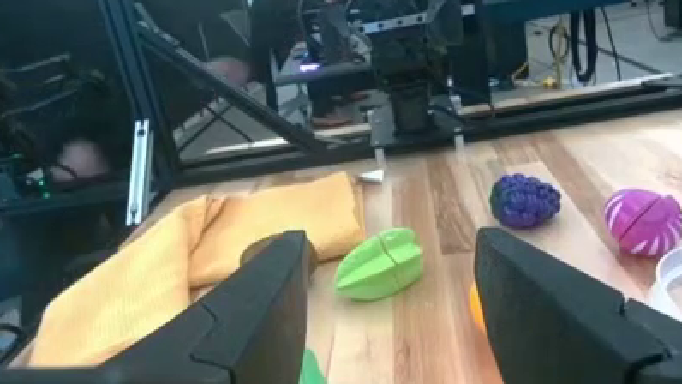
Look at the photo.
From the viewpoint, the spot at (x=287, y=124) is farther than the spot at (x=616, y=172) by approximately 194 mm.
From the viewpoint, the spot at (x=76, y=96) is farther than the spot at (x=19, y=372) by approximately 860 mm.
From the viewpoint, the spot at (x=197, y=95) is farther than the spot at (x=650, y=107) by approximately 128 mm.
Along the camera's viewing axis, the spot at (x=139, y=179) is 737 mm out.
distance from the spot at (x=139, y=179) to the spot at (x=19, y=372) is roughly 743 mm
The spot at (x=76, y=96) and the spot at (x=287, y=124) are 382 mm apart.
